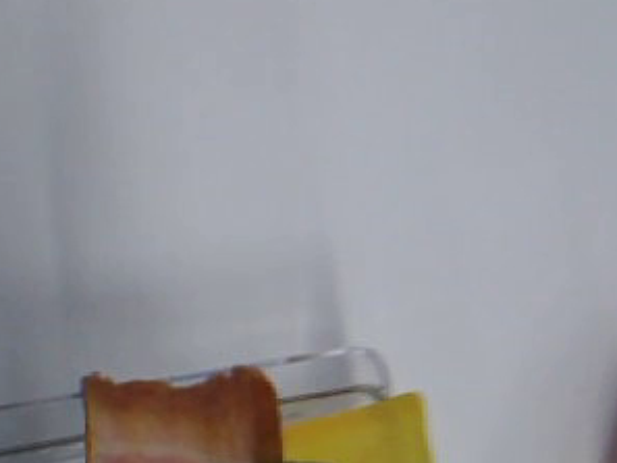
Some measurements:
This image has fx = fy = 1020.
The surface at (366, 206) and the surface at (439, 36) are 0.070 metres apart.
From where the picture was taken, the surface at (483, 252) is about 0.364 metres away.
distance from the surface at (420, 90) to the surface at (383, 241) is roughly 0.057 metres
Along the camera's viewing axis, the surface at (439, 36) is 0.373 metres out.
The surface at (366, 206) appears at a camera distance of 0.352 metres.
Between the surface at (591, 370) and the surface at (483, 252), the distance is 0.058 metres.
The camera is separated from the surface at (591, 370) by 0.371 metres.
